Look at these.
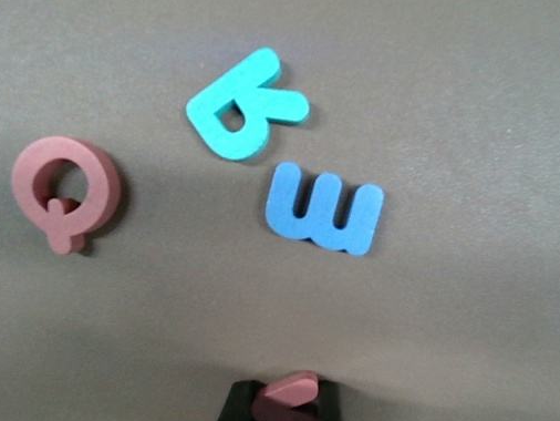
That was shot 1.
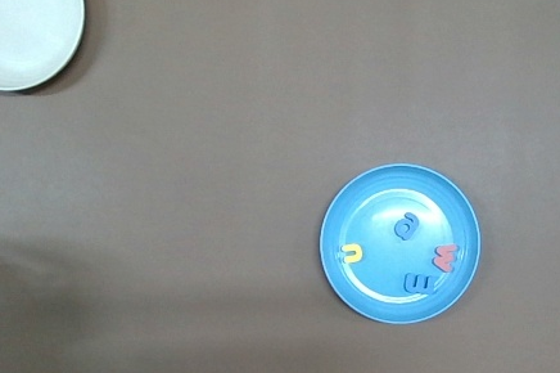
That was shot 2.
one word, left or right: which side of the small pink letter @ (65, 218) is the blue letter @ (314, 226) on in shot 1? right
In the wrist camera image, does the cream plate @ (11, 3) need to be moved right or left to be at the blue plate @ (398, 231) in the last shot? right
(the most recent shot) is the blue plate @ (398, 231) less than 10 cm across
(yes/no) no
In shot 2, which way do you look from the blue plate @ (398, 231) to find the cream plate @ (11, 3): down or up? up
